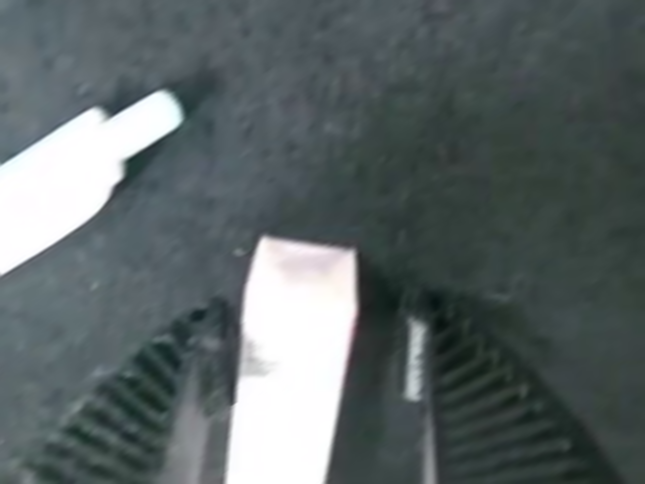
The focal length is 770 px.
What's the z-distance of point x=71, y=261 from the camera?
0.129 meters

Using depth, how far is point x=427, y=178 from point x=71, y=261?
0.061 meters

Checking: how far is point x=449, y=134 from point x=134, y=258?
0.055 meters

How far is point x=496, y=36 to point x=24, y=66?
0.068 meters

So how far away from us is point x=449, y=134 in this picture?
0.115 meters

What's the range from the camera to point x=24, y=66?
0.111 meters

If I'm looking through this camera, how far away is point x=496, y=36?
0.107 meters

